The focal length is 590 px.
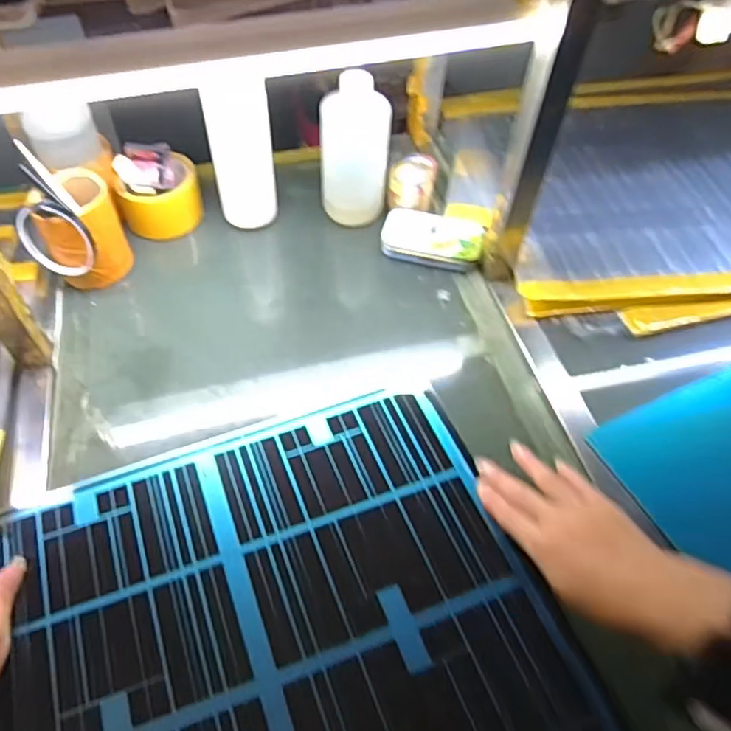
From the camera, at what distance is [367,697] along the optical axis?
1.399 ft

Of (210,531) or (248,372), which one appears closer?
(210,531)

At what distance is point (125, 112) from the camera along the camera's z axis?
0.647 meters

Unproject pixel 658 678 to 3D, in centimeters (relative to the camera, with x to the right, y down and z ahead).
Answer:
(19.2, 20.8, 41.3)

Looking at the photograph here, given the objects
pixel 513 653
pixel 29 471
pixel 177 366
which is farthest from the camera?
pixel 177 366

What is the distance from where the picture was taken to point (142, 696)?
0.412m

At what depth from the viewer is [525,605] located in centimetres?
47.3

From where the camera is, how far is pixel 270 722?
0.411 meters

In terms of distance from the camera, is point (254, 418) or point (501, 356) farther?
point (501, 356)

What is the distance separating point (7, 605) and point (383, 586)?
11.49 inches

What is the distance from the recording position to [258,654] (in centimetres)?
43.5

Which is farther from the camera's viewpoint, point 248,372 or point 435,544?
point 248,372

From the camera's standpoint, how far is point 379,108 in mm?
616

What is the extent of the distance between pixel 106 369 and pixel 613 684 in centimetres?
51.3

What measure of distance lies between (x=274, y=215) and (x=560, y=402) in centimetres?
39.2

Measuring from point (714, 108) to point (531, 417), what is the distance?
1.929ft

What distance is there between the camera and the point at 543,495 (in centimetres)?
48.5

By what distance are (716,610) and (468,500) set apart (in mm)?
197

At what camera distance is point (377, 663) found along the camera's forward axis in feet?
1.440

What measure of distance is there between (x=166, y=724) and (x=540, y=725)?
10.28 inches

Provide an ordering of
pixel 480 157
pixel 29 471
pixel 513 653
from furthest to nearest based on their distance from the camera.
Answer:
pixel 480 157 → pixel 29 471 → pixel 513 653

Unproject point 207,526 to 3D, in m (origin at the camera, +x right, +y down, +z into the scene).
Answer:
(-0.136, 0.136, 0.490)

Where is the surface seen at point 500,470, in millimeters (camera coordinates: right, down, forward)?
(114, 90, 523)
